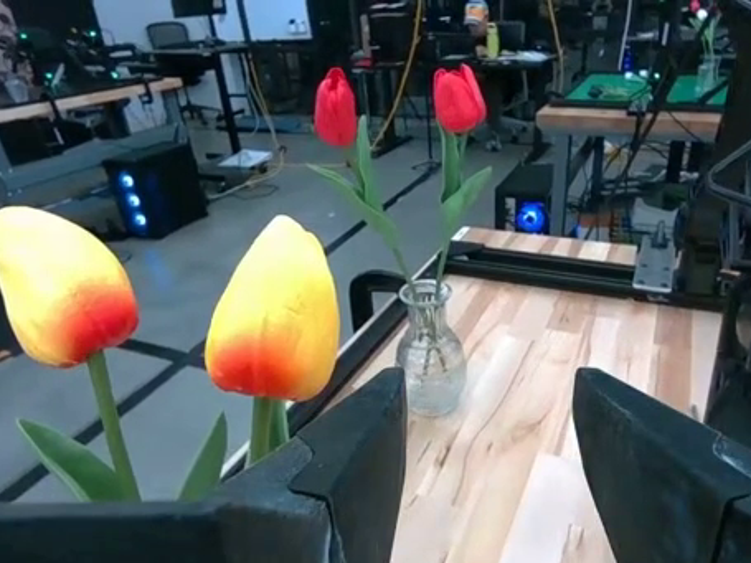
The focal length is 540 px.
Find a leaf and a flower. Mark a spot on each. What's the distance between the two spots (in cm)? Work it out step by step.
Leaf: pixel (70, 461), depth ≈ 15.0 cm
Flower: pixel (70, 304), depth ≈ 14.0 cm
Gap in the image plane ≈ 4.5 cm
Depth gap = 15.0 - 14.0 = 1.0 cm
Distance = √(gap in the image plane² + depth gap²) = √(4.5² + 1.0²) = 4.6 cm
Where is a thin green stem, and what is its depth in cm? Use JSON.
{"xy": [96, 362], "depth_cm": 14.8}
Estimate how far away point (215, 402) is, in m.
1.913
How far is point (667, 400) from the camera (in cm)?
55.9
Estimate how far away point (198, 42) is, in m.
3.827
